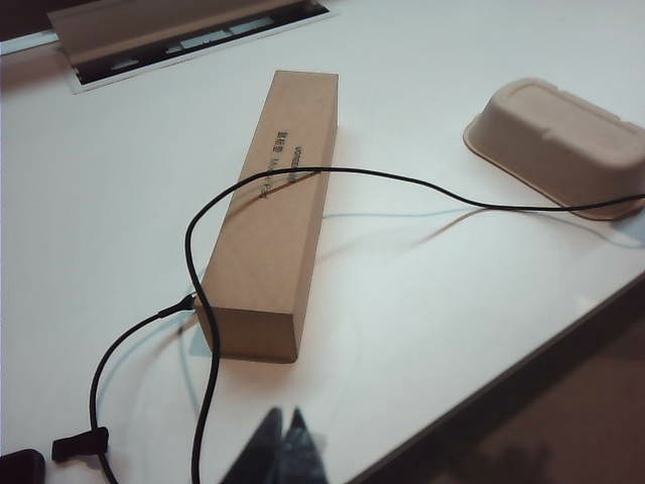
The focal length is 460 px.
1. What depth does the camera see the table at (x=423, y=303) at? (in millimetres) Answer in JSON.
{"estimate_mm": 374}
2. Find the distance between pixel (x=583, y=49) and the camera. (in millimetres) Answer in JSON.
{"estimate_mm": 631}
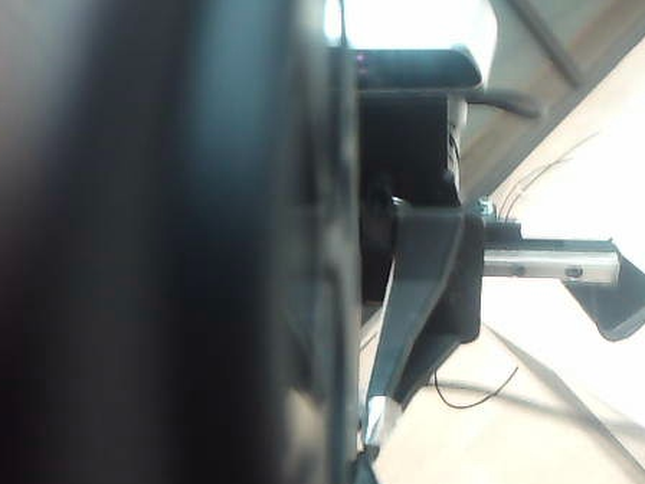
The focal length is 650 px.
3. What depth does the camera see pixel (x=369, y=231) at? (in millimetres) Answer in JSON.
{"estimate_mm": 230}
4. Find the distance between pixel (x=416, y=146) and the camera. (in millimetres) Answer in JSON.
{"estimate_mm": 229}
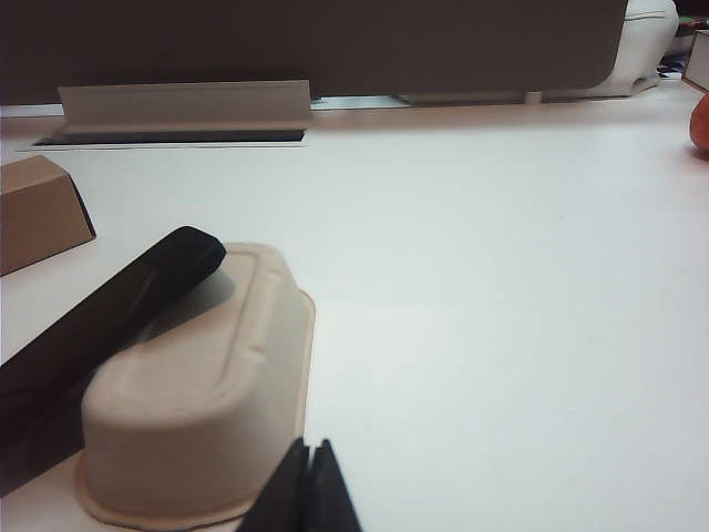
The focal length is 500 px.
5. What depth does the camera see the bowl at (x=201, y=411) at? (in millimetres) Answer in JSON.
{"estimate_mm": 214}
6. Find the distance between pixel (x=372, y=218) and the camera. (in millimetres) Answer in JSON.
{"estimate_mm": 467}
